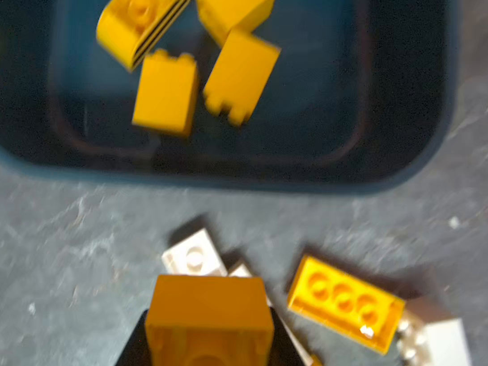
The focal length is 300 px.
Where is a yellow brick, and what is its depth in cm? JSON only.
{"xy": [248, 55], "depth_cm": 17.8}
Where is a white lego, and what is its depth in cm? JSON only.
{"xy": [432, 342], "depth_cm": 16.6}
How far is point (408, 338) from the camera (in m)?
0.182
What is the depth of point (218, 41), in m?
0.210
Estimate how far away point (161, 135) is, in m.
0.210
